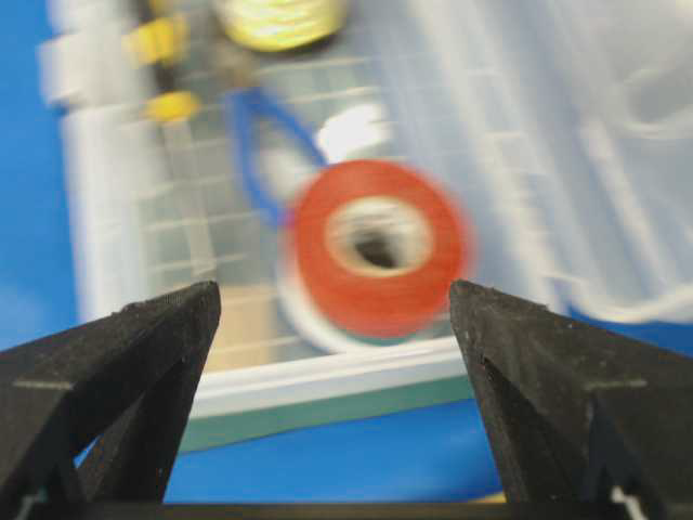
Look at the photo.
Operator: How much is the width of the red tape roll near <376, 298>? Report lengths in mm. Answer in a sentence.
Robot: To grasp the red tape roll near <376, 298>, the gripper must open about 74mm.
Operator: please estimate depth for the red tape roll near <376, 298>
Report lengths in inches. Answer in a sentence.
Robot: The red tape roll near <376, 298> appears at a camera distance of 10.9in.
